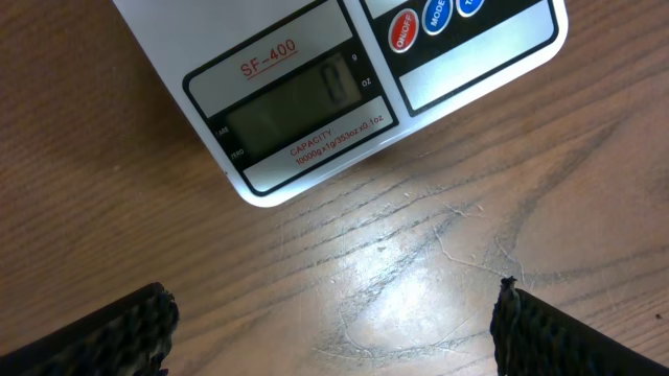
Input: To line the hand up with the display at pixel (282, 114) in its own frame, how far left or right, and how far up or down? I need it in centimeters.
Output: left: 2.1 cm, up: 3.9 cm
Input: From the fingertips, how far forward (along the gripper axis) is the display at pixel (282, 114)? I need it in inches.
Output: approximately 2.5 in
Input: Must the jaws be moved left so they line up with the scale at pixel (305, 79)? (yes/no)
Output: yes
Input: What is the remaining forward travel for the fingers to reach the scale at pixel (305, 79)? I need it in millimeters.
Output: approximately 66 mm
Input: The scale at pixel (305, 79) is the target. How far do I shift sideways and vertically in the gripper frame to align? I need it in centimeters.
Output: left: 1.1 cm, up: 5.2 cm
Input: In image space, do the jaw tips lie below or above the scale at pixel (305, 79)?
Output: below
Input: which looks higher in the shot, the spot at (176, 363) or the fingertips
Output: the fingertips
